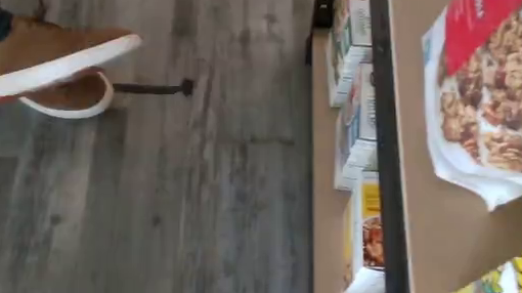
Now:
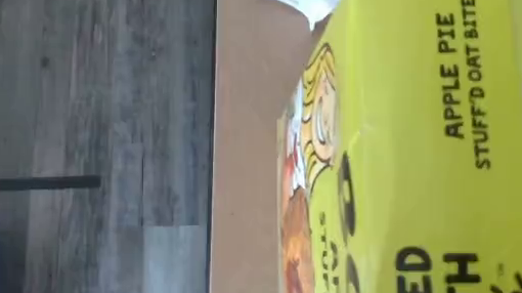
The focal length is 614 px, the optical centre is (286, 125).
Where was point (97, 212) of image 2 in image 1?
out of view
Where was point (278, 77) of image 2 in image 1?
[465, 253]
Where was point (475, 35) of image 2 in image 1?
out of view
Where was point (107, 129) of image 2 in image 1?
[212, 285]
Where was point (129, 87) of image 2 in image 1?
[232, 243]
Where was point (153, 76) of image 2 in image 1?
[254, 232]
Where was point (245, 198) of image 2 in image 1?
out of view
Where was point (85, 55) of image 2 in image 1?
[192, 213]
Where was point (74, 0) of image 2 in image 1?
[183, 162]
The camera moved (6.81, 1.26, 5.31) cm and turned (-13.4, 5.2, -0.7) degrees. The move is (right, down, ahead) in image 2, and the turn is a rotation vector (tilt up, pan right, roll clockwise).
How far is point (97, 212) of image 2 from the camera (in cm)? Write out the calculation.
In image 1: out of view, so can't triangulate
Depth by eye ≈ 96.5 cm
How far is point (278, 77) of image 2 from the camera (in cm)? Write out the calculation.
In image 1: (465, 253)
Lens distortion: small
With the camera's turn undone = (465, 253) rotated by (13.4, -5.2, 0.7) degrees = (402, 108)
Disparity in x = 402 − 278 = 124 px
Pixels from centre = 402 − 286 = 116 px
Depth = (focal length × move right − pixels from centre × move ahead) / disparity = (614 × 6.81 − 116 × 5.31) / 124 = (4181.34 − 615.96) / 124 = 3565.38 / 124 = 28.8 cm
